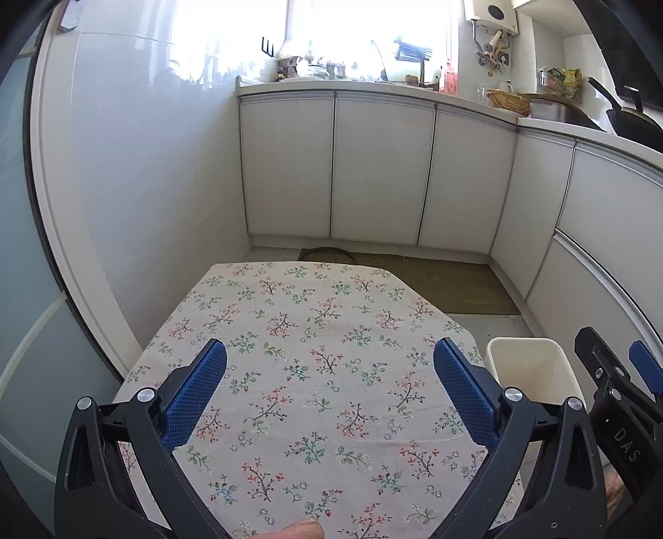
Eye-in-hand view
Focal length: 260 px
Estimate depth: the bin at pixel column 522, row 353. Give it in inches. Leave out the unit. 16.4
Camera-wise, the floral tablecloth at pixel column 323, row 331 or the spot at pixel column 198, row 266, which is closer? floral tablecloth at pixel column 323, row 331
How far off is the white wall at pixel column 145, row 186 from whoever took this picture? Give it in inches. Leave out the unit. 18.7
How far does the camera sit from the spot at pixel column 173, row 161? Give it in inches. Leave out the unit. 22.1
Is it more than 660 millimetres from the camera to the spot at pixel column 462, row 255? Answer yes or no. yes
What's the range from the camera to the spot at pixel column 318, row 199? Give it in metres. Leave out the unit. 1.058
